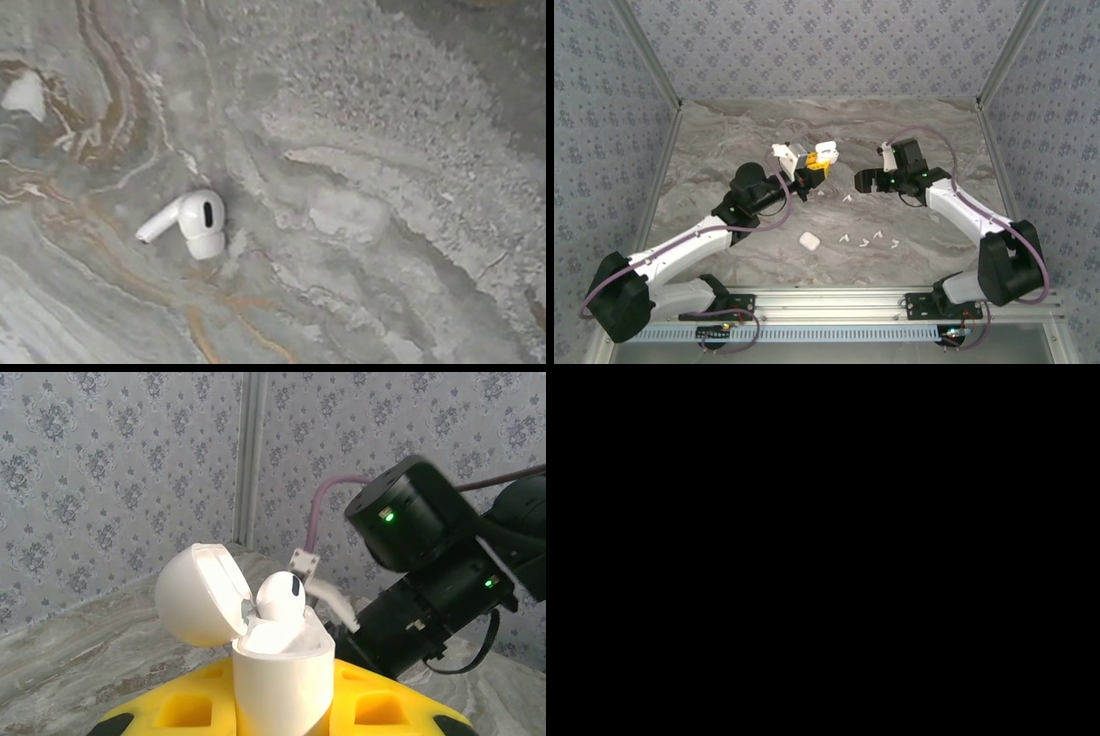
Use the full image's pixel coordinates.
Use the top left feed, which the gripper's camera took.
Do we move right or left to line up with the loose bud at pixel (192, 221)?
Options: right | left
left
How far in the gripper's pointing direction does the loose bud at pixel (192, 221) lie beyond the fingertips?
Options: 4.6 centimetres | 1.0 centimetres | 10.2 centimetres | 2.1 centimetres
10.2 centimetres
